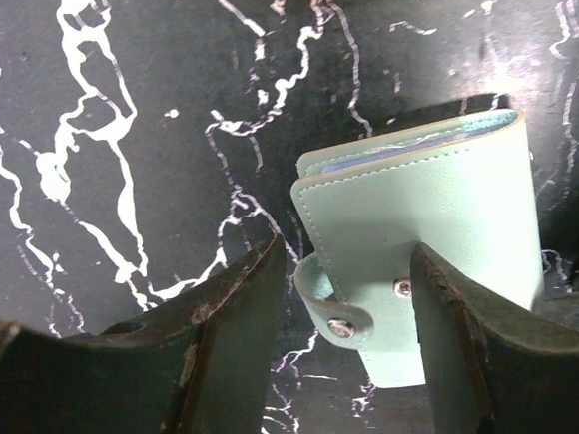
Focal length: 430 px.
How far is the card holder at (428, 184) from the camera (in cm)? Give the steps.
Real size ≈ 8.4 cm
Edge pixels: (295, 274), (537, 233)
Apparent size = √((537 - 295)² + (274 - 233)²) = 245 px
Depth = focal length × real size / apparent size = 430 × 8.4 / 245 = 14.7 cm
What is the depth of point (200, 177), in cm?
15.8
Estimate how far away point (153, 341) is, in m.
0.060
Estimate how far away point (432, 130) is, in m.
0.137
